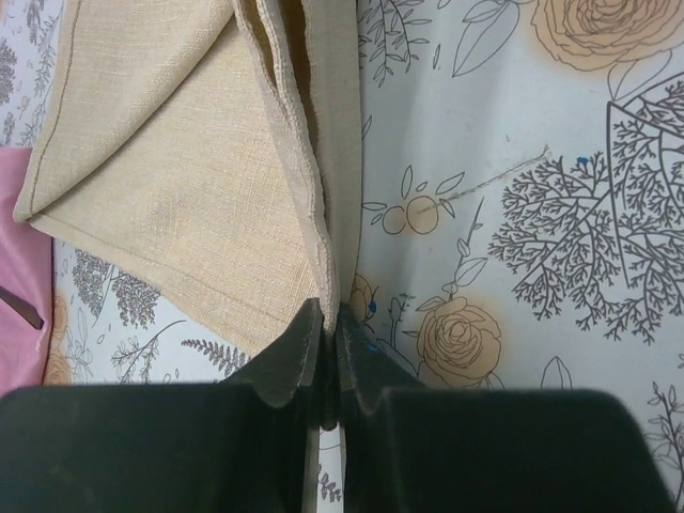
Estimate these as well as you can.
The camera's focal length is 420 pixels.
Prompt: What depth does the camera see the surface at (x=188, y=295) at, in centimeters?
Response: 19.1 cm

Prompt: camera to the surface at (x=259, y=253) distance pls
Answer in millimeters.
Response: 171 mm

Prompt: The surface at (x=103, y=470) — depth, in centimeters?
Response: 2.9 cm

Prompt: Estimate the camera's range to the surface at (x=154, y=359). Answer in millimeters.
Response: 210 mm

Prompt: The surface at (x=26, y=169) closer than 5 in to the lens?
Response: No

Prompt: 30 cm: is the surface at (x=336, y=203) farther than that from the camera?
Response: No

